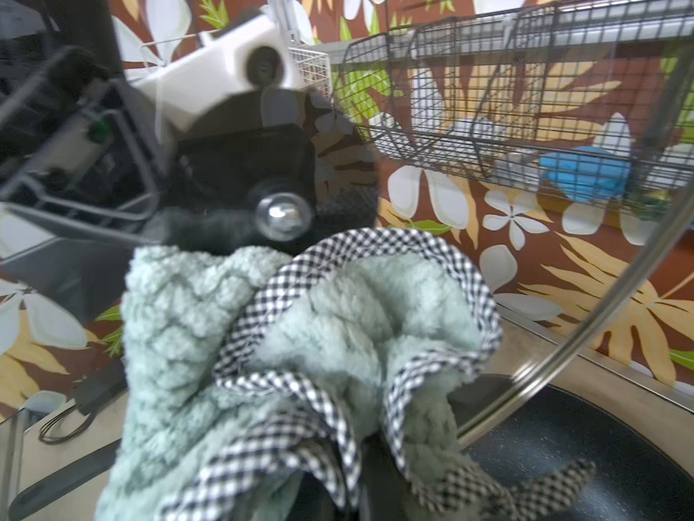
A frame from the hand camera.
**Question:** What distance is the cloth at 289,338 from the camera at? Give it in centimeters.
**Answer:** Roughly 6.9 cm from the viewpoint.

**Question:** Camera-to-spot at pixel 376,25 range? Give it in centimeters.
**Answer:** It's 46.8 cm away.

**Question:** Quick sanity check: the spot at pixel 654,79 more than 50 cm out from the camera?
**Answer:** no

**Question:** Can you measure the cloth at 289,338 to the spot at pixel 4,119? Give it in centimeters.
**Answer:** I'd say 13.7 cm.

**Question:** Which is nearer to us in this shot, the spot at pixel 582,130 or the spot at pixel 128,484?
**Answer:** That's the spot at pixel 128,484.

